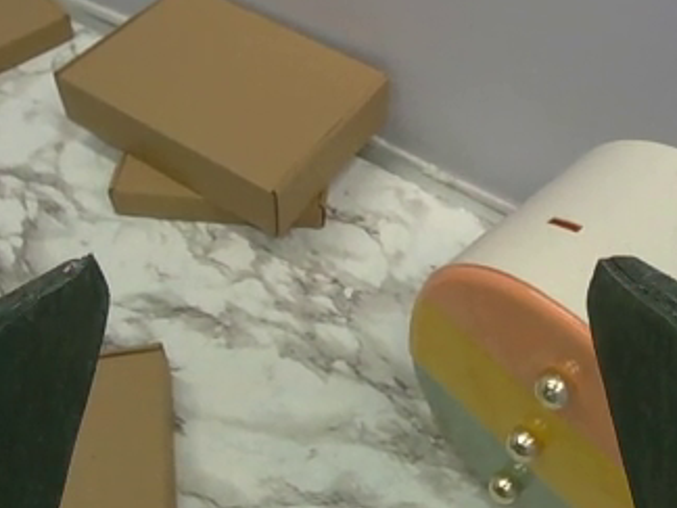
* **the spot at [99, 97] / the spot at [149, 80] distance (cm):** 4.8
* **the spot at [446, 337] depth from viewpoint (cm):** 54.7
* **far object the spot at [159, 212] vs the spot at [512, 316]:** spot at [159, 212]
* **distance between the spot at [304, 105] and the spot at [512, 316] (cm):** 35.6
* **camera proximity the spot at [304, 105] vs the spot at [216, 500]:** spot at [216, 500]
